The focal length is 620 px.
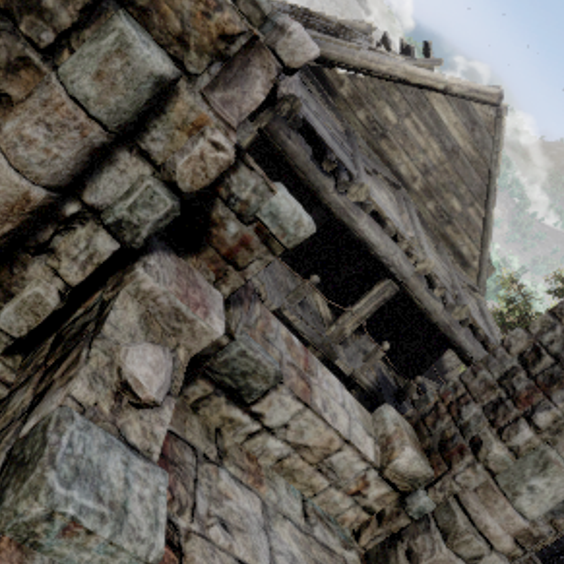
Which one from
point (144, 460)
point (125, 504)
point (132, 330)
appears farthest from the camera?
point (132, 330)

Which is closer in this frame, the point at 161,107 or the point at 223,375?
the point at 161,107

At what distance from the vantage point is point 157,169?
382cm

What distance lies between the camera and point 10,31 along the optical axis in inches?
132

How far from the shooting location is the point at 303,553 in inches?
234

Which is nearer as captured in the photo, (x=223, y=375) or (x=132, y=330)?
(x=132, y=330)

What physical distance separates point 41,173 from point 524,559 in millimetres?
7634

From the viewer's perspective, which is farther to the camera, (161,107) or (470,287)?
(470,287)

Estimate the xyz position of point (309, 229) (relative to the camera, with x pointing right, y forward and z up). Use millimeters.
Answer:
(222, 5033, 428)

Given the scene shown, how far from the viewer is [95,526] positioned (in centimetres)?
288

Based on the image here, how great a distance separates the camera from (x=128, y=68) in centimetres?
331

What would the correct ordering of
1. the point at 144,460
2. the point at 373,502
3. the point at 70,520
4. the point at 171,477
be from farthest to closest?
the point at 373,502, the point at 171,477, the point at 144,460, the point at 70,520

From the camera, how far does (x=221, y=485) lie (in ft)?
18.2

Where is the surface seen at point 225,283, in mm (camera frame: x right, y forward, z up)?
(-468, 5188, -14)

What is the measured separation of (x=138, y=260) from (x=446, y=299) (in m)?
10.6

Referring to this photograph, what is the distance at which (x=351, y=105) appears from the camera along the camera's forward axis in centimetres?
1342

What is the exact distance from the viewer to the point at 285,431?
638 centimetres

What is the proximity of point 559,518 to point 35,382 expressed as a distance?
6639 mm

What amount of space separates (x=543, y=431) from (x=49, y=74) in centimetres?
581

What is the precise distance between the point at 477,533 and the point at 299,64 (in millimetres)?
5134

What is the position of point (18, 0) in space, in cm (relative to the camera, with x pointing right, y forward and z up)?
(-140, 329, 150)

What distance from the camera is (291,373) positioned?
6303mm

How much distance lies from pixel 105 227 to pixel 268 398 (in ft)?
9.36
